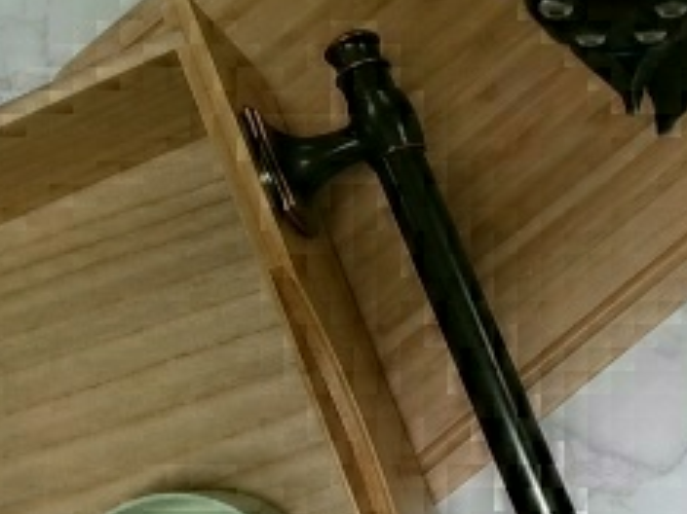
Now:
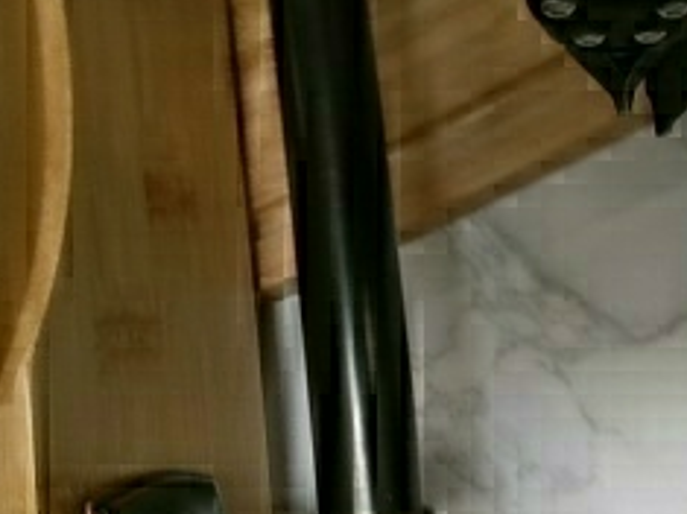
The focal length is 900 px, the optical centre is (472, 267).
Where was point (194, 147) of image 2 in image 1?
[395, 437]
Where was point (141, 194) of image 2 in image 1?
[398, 479]
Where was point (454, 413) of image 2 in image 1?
out of view
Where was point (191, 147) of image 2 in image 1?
[394, 437]
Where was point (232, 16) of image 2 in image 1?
[370, 340]
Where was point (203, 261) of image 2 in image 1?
[420, 503]
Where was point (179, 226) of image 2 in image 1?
[409, 488]
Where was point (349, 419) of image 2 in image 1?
out of view
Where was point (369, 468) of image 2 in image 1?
out of view
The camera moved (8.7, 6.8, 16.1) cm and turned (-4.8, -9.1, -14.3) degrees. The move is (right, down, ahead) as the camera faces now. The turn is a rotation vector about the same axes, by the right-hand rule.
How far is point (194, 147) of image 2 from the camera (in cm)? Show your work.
Same point in image 1: (395, 437)
Lens distortion: small
Corrected for the turn = (395, 437) rotated by (4.8, 9.1, 14.3) degrees = (507, 354)
Shift in x = 507 - 194 = 313 px
Pixels from centre = 507 - 472 = 35 px
Depth = (focal length · move right - pixels from centre · move ahead) / shift = (900 · 8.7 - 35 · 16.1) / 313 = (7830 - 563.5) / 313 = 7266.5 / 313 = 23.2 cm
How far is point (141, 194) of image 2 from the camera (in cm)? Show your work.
Same point in image 1: (398, 479)
Lens distortion: small
Corrected for the turn = (398, 479) rotated by (4.8, 9.1, 14.3) degrees = (500, 394)
Shift in x = 500 - 141 = 359 px
Pixels from centre = 500 - 472 = 28 px
Depth = (focal length · move right - pixels from centre · move ahead) / shift = (900 · 8.7 - 28 · 16.1) / 359 = (7830 - 450.8) / 359 = 7379.2 / 359 = 20.6 cm
